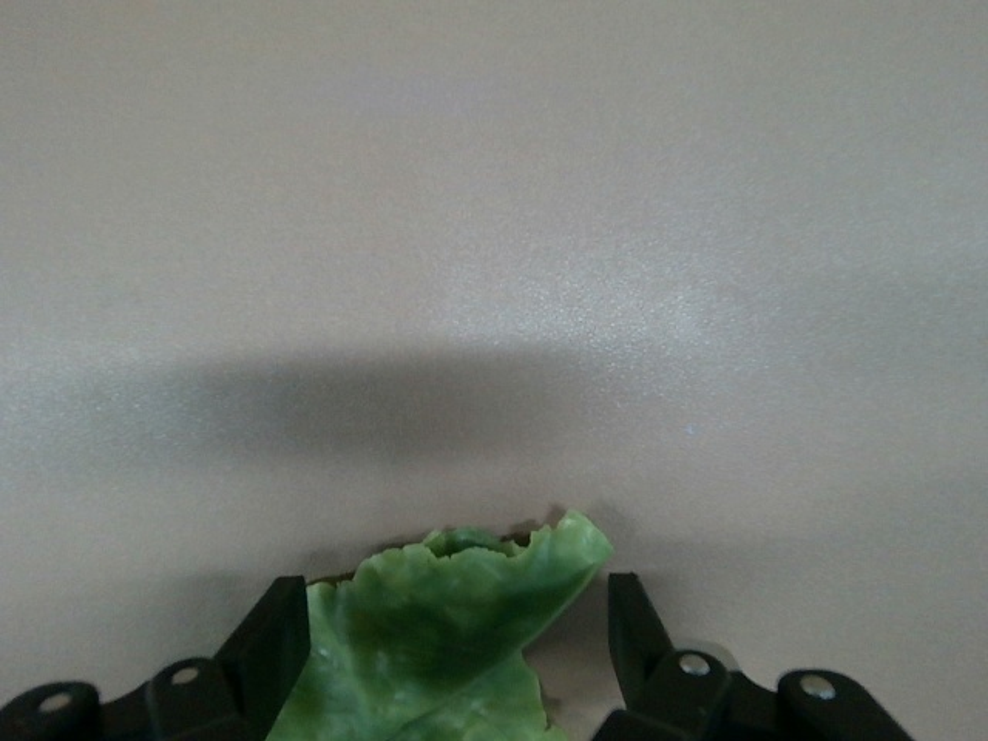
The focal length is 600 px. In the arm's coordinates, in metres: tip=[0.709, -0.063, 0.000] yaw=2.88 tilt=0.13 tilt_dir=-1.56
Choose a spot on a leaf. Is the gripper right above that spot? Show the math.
Leaf: at (420, 639)
Going straight down, the gripper lands at: (458, 590)
Error right in the picture: about -0.008 m
Error up in the picture: about -0.007 m
Picture right, in the arm's axes = (cos(yaw), sin(yaw)) = (cos(2.88), sin(2.88)) = (-0.966, 0.259)
Picture up, in the arm's axes = (-sin(yaw), cos(yaw)) = (-0.259, -0.966)
Move = error right * picture right + error up * picture up = -0.008 * (-0.966, 0.259) + (-0.007) * (-0.259, -0.966) = (0.010, 0.005) m
Target = tip + move = (0.709, -0.063) + (0.010, 0.005) = (0.719, -0.058) m
Length of the move = sqrt(0.010^2 + 0.005^2) = 0.011 m
Lined up (within 0.02 m)? 0.011 < 0.02, so yes
